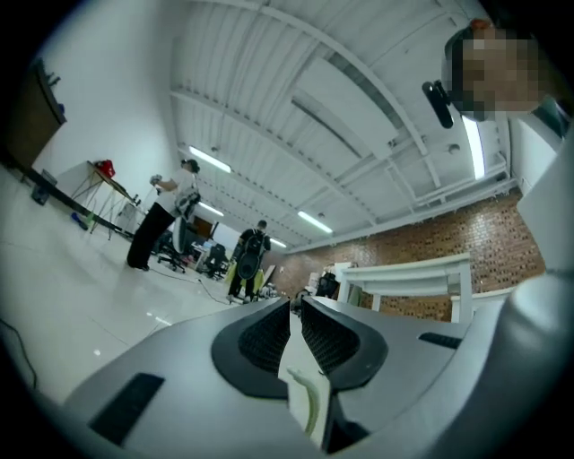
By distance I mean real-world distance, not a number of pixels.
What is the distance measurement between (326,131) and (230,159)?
2.480 meters

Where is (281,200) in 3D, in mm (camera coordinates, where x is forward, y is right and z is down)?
(4122, -347, -916)

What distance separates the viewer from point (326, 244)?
488.3 centimetres

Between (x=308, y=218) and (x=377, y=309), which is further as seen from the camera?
(x=308, y=218)

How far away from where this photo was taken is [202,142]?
2.760m

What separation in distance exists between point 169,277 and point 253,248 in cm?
147.4

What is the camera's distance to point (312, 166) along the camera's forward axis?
2.616 meters

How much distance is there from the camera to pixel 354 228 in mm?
4179

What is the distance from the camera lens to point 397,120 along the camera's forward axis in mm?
1376

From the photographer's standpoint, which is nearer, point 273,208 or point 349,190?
point 349,190

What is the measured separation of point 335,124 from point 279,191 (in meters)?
2.426

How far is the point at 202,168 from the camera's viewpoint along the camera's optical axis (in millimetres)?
3682

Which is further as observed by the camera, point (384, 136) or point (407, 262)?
point (407, 262)

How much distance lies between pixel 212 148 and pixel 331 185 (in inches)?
108.01

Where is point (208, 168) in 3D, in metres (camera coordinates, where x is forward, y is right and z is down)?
(3.620, -2.604, -1.927)

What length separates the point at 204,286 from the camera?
233.9 cm

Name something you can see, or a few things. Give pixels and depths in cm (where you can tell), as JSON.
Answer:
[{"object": "brick wall", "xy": [430, 243]}, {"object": "backpack", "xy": [252, 255], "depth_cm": 238.2}]

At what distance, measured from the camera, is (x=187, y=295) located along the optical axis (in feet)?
4.360
